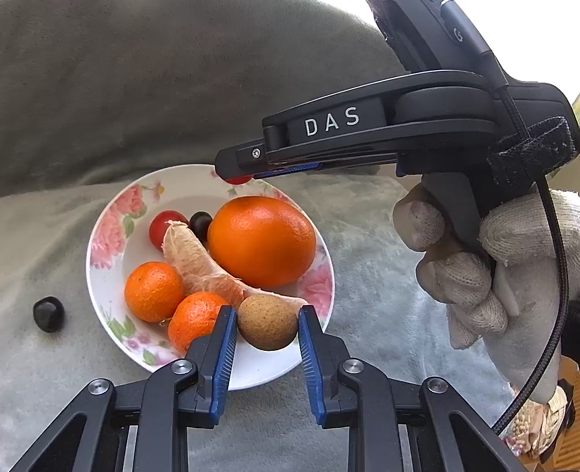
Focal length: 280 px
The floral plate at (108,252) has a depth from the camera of sixteen centimetres.
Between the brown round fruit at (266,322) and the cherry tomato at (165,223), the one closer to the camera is the brown round fruit.
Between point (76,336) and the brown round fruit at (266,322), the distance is fourteen centimetres.
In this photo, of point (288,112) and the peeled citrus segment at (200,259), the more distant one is the peeled citrus segment at (200,259).
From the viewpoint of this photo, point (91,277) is fourteen centimetres away.
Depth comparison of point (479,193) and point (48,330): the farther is point (48,330).
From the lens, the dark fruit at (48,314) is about twelve centimetres away.
